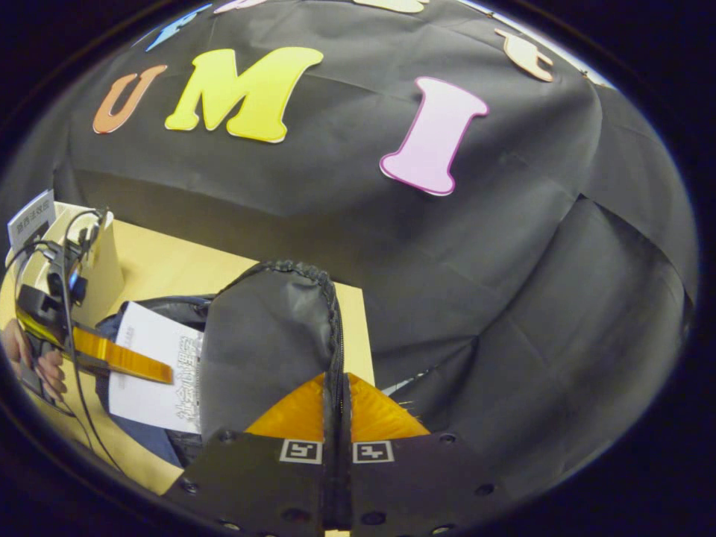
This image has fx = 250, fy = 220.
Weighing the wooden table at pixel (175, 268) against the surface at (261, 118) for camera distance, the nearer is the surface at (261, 118).
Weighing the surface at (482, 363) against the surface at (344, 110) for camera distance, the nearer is the surface at (344, 110).
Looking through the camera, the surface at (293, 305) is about 16.4cm away.
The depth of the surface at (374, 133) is 43.9cm.
